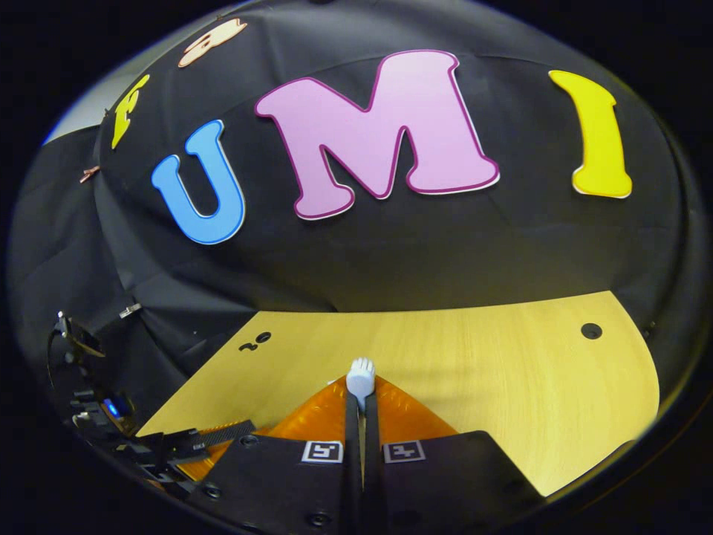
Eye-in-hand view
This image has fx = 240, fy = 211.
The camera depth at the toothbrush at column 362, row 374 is 12 cm.
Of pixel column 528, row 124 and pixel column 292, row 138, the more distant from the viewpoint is pixel column 292, row 138.
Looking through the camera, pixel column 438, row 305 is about 50 cm away.
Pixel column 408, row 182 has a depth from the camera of 34 cm.
